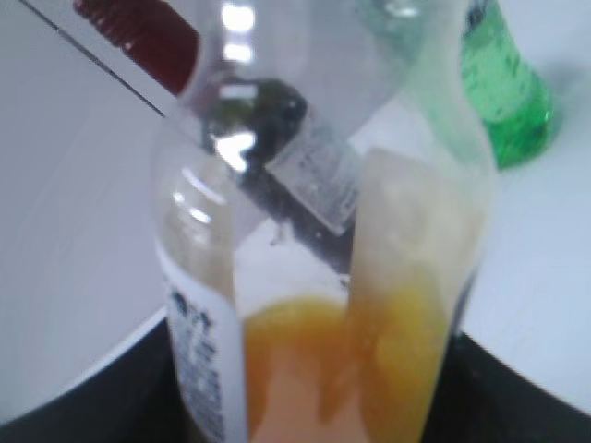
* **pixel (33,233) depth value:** 41.6 cm
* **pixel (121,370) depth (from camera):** 8.2 cm
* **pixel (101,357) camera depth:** 49.4 cm
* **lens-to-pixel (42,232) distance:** 41.8 cm
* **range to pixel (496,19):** 23.1 cm
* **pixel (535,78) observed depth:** 26.2 cm
